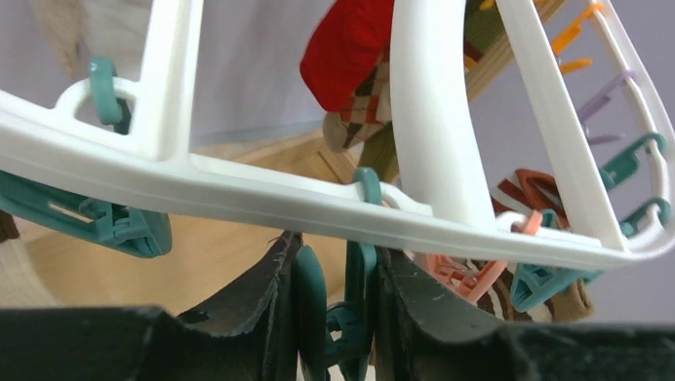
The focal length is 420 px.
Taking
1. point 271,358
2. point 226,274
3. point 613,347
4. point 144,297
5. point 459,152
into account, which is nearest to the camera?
point 613,347

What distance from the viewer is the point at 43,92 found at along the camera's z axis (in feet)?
1.539

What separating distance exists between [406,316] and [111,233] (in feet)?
0.253

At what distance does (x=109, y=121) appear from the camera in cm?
9.4

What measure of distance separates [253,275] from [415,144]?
3.03 inches

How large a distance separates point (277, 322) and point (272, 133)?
642mm

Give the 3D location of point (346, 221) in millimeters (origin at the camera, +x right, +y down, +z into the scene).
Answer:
(2, 8, 108)

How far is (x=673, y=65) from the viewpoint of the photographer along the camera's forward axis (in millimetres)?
435

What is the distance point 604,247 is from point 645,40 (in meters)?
0.394

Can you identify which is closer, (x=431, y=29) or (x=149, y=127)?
(x=149, y=127)

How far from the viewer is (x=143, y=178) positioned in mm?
83

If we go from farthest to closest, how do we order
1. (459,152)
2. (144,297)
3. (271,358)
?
(144,297) → (459,152) → (271,358)

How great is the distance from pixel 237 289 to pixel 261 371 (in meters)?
0.027

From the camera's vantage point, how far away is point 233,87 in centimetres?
59.5

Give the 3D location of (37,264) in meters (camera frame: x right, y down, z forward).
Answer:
(-0.323, 0.080, 0.450)

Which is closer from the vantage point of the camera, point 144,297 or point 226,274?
point 144,297

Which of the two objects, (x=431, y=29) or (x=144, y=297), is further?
(x=144, y=297)

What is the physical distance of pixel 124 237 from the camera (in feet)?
0.357

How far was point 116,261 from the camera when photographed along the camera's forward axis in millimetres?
482

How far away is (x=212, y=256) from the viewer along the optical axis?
0.528 metres

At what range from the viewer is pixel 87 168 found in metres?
0.078

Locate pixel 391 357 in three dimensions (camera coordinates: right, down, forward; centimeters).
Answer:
(1.1, 3.3, 8.3)
